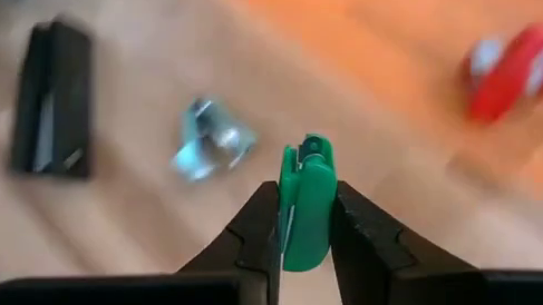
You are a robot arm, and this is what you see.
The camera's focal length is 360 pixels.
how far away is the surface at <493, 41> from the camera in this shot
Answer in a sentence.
The surface at <493, 41> appears at a camera distance of 0.21 m.
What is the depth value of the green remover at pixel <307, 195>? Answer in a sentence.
The green remover at pixel <307, 195> lies at roughly 0.09 m from the camera.
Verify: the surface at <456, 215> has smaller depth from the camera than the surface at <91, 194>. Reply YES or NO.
YES.
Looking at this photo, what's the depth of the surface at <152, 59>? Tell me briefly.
The scene depth at the surface at <152, 59> is 0.27 m.
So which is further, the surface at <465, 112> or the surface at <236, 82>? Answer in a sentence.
Checking the surface at <465, 112> against the surface at <236, 82>, the farther from the camera turns out to be the surface at <236, 82>.
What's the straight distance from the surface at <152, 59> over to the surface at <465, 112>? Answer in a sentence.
The 3D distance between the surface at <152, 59> and the surface at <465, 112> comes to 0.22 m.
